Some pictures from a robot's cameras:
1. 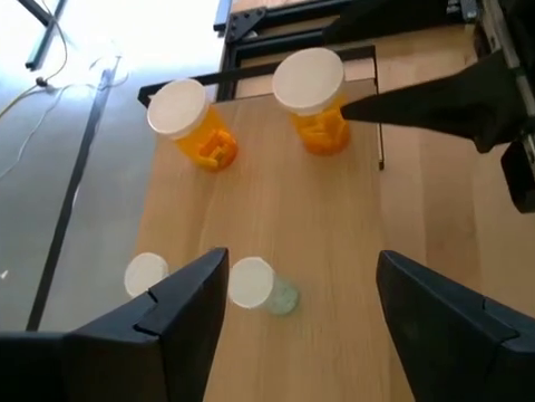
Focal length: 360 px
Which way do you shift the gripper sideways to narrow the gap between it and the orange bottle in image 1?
Left
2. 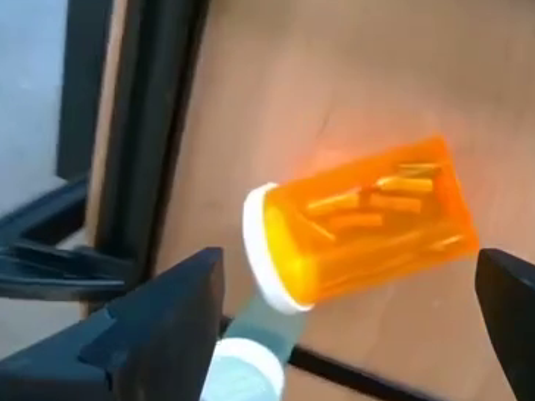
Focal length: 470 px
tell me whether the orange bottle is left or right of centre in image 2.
Right
